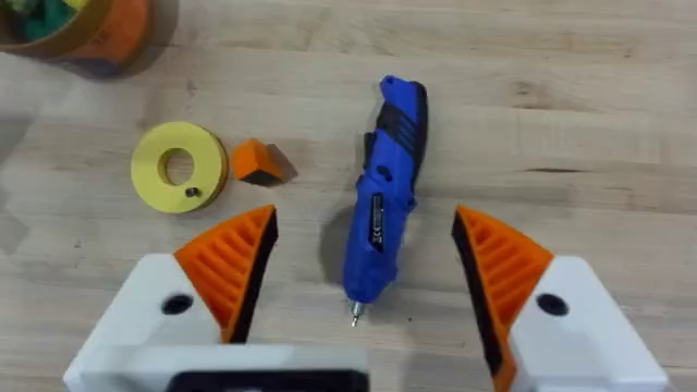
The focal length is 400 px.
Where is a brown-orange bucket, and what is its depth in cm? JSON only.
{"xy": [95, 45], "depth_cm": 34.3}
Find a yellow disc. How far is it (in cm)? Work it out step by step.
Pixel: (170, 136)
Edges: (179, 122), (179, 212)
Apparent size = 212 − 122 = 90 px
True size ≈ 8.7 cm
Depth = focal length × true size / apparent size = 400 × 8.7 / 90 = 38.7 cm
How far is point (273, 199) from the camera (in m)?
0.39
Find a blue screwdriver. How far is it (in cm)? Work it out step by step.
Pixel: (395, 143)
Edges: (368, 303), (405, 80)
Apparent size = √((405 − 368)² + (303 − 80)²) = 226 px
True size ≈ 20.0 cm
Depth = focal length × true size / apparent size = 400 × 20.0 / 226 = 35.4 cm
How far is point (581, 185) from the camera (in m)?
0.38
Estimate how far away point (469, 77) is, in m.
0.39
